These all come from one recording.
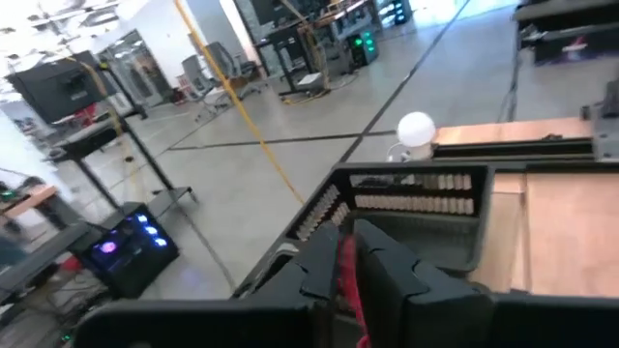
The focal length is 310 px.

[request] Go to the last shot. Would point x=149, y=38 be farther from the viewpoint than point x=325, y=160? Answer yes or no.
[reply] Yes
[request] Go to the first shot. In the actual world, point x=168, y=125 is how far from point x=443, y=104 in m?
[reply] It's about 4.71 m.
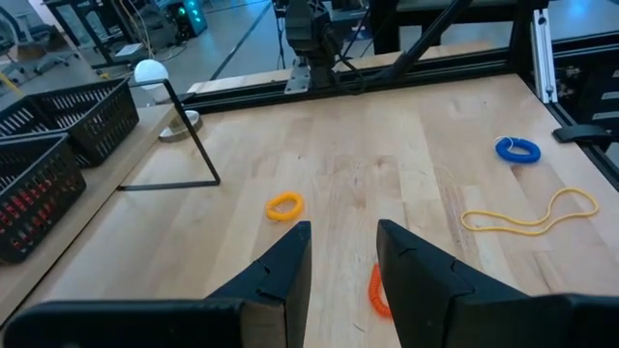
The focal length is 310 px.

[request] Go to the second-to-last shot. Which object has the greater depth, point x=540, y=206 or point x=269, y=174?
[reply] Looks like point x=269, y=174.
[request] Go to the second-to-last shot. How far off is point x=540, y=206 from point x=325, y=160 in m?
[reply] ~2.27 m
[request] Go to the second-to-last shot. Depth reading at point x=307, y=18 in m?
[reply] Depth: 4.41 m.
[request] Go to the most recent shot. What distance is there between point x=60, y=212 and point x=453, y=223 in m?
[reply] They're about 0.39 m apart.
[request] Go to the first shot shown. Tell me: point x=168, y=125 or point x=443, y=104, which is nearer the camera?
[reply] Point x=443, y=104 is in front.
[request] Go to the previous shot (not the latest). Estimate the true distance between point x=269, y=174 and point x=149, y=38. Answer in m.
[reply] Around 4.07 m.
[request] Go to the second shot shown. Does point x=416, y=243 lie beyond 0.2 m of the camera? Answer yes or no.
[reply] No
